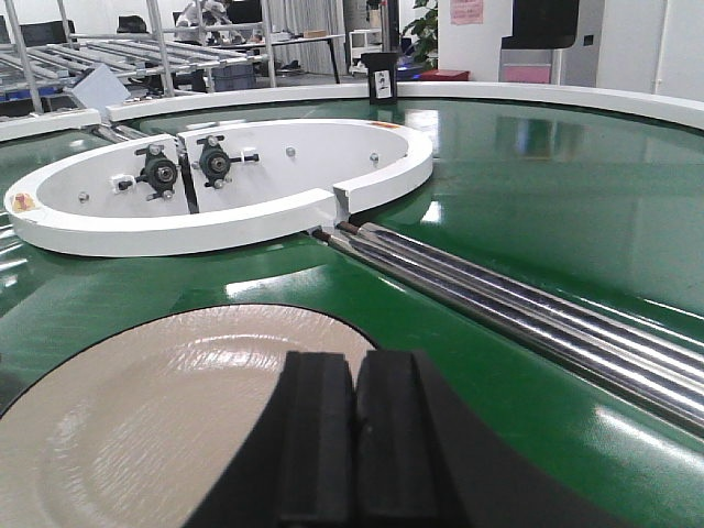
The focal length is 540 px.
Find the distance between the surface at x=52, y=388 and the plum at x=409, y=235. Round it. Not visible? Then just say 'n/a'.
n/a
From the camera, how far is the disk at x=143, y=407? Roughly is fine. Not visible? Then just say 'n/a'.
330 mm
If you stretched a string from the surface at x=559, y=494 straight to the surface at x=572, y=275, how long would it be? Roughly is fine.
468 mm
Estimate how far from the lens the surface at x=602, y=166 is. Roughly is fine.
806 mm
